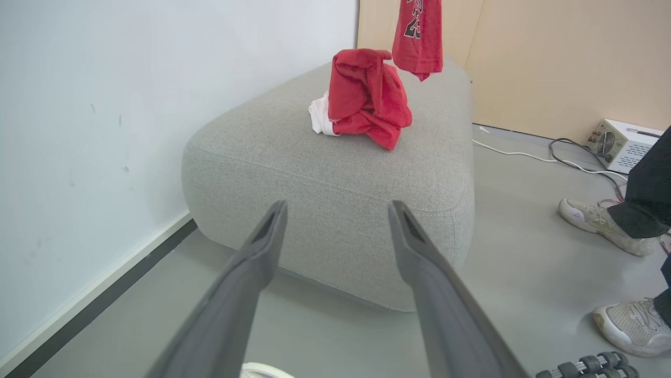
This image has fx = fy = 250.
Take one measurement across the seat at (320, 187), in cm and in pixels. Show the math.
Physical span ≈ 53.1 cm
Endpoints: (182, 188), (474, 187)
Span in the image = √((474 - 182)² + (188 - 187)²) = 292 px
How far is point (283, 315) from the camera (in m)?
0.545
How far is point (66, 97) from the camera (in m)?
0.370
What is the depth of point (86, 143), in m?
0.414
